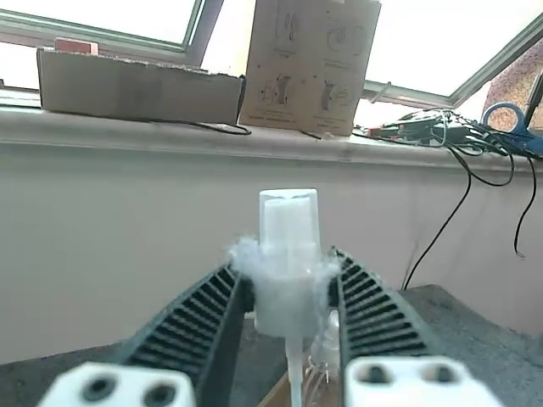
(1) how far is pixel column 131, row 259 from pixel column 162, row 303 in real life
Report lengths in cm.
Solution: Just about 7.3 cm.
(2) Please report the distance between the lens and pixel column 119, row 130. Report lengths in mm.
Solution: Around 351 mm.
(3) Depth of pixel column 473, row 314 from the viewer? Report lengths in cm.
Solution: About 71.0 cm.
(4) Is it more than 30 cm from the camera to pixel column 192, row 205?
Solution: Yep.
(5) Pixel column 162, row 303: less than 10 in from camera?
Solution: Nope.
